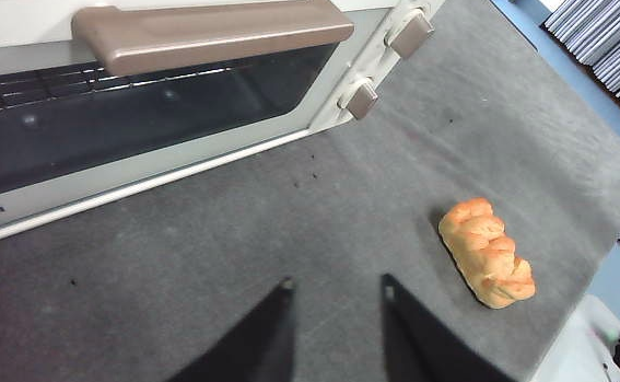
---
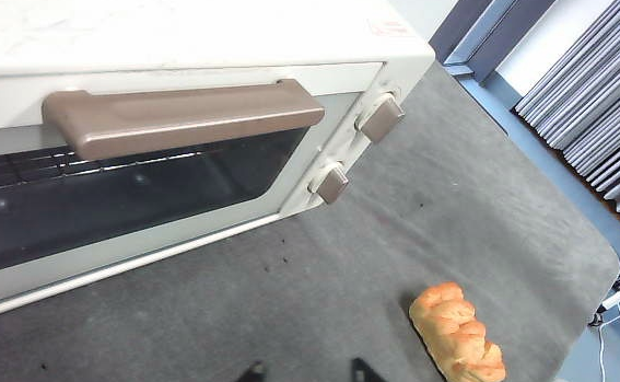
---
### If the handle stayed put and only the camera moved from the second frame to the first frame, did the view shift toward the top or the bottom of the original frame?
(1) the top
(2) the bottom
2

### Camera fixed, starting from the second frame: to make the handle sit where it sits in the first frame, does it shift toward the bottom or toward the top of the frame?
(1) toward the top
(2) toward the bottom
1

